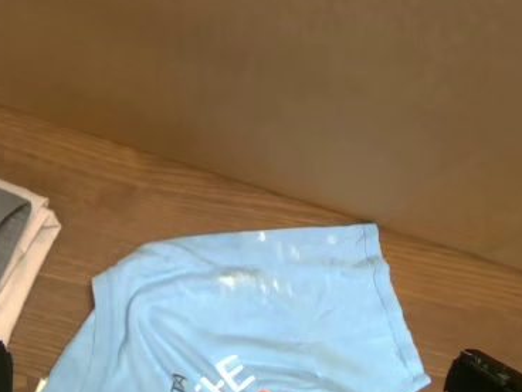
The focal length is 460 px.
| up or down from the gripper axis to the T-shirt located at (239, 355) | down |
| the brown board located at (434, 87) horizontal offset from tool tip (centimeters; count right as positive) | +15 |
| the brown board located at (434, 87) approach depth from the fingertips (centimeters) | 28 |
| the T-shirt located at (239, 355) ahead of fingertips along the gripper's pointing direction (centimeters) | 26 |
